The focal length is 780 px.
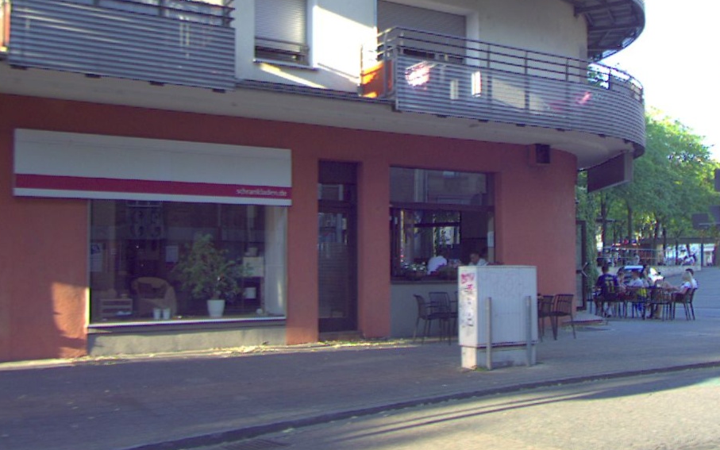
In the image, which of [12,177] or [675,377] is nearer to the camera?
[675,377]

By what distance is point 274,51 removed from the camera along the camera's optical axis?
13.4m

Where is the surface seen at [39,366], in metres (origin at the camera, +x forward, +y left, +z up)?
(10.39, 4.34, -1.83)

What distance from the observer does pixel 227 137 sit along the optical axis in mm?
12742

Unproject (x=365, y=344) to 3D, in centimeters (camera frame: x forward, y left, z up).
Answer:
(1225, -7, -181)

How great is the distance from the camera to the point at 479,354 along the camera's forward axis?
10.9 m

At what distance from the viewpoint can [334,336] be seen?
13.2 metres

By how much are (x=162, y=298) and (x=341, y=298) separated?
327 cm

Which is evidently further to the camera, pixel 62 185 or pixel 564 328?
pixel 564 328

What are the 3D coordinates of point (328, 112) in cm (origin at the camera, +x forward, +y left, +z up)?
(1318, 55, 183)

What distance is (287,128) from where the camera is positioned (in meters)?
13.4

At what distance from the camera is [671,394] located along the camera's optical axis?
880cm

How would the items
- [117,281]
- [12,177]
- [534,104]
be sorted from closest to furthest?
[12,177] → [534,104] → [117,281]

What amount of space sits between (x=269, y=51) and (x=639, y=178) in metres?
35.6

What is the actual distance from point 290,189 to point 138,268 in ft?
14.4

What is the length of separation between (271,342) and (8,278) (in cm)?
403

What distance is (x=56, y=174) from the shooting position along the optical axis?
11204 millimetres

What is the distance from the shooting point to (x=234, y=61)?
1275cm

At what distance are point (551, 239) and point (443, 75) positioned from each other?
5.06 meters

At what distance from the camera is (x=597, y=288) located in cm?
2088

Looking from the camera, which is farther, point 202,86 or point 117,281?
point 117,281

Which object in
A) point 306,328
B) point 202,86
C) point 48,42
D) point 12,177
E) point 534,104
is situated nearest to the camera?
point 48,42

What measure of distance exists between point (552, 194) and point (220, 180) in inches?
299
